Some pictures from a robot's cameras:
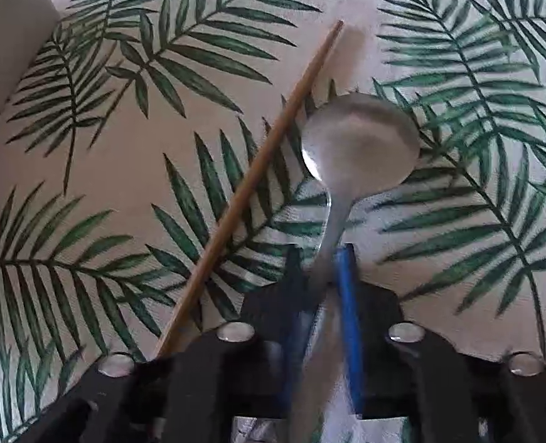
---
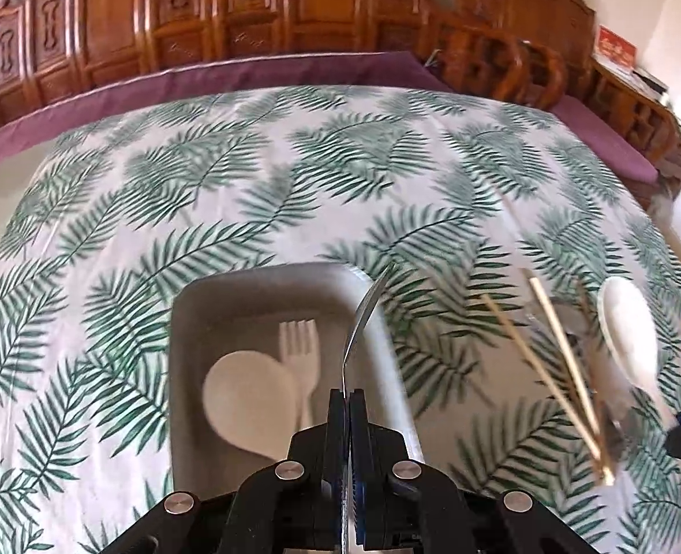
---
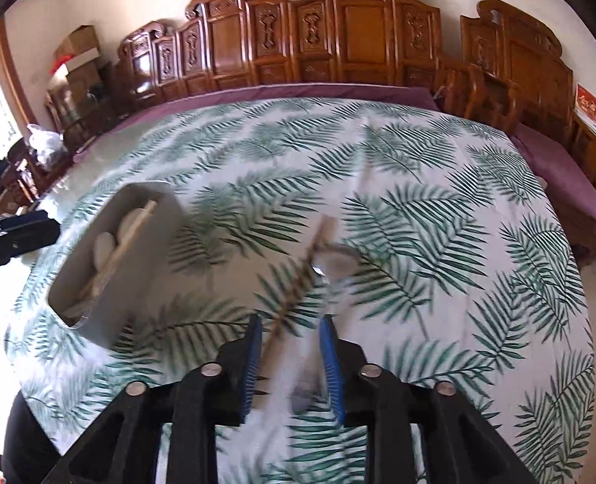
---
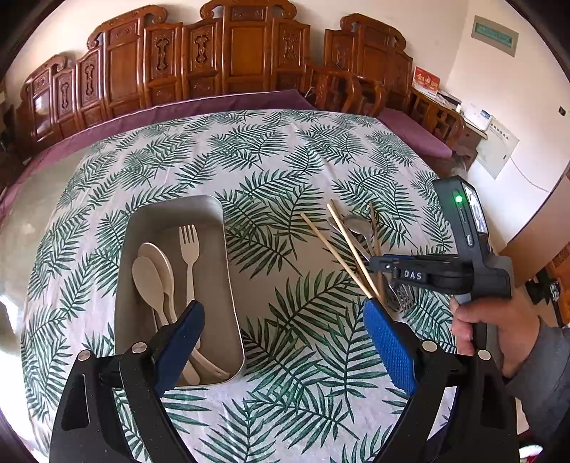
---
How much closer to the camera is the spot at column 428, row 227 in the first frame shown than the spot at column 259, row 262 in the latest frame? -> 13.8 cm
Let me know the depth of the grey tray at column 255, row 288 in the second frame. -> 21.9 cm
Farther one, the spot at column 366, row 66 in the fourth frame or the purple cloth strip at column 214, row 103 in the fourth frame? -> the spot at column 366, row 66 in the fourth frame
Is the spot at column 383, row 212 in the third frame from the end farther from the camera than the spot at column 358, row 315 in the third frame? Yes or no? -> yes
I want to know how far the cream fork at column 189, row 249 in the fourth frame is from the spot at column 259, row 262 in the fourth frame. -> 9.0 cm
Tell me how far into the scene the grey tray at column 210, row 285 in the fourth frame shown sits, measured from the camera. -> 24.0 cm
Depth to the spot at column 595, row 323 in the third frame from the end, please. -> 28.0 cm
